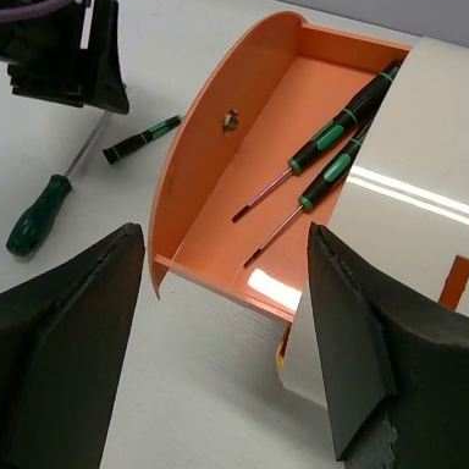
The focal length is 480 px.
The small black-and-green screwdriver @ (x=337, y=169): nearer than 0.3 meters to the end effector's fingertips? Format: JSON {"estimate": true}
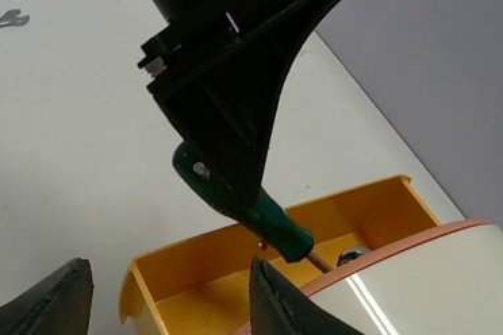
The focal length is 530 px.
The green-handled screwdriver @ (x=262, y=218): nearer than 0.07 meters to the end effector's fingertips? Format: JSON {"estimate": false}
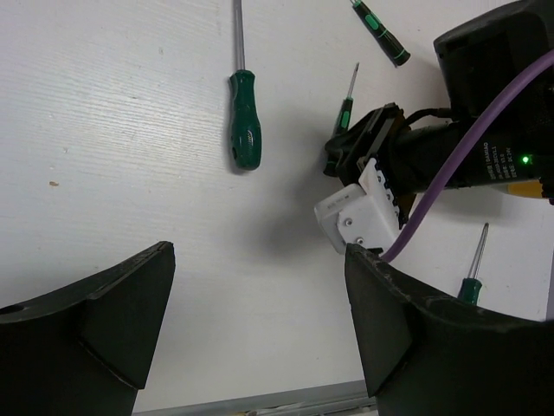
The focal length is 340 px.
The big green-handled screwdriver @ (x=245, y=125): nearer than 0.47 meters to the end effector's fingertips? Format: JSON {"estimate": true}
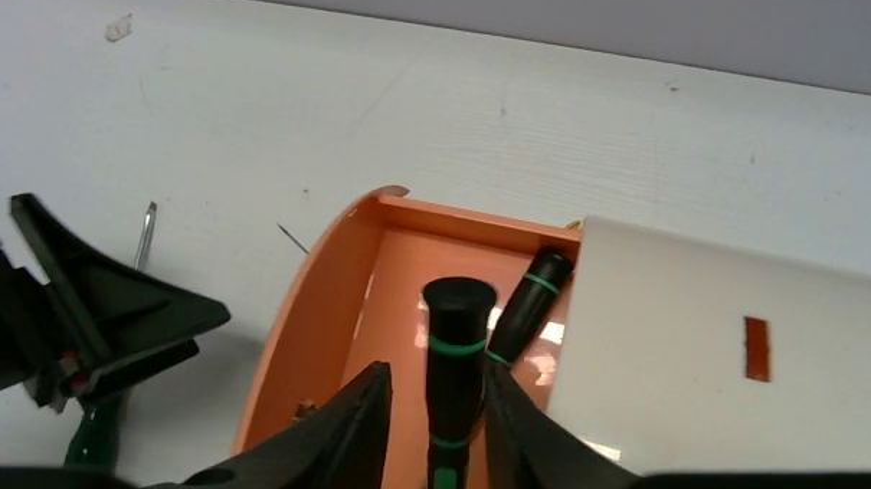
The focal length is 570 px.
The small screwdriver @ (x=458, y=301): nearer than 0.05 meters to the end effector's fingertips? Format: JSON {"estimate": true}
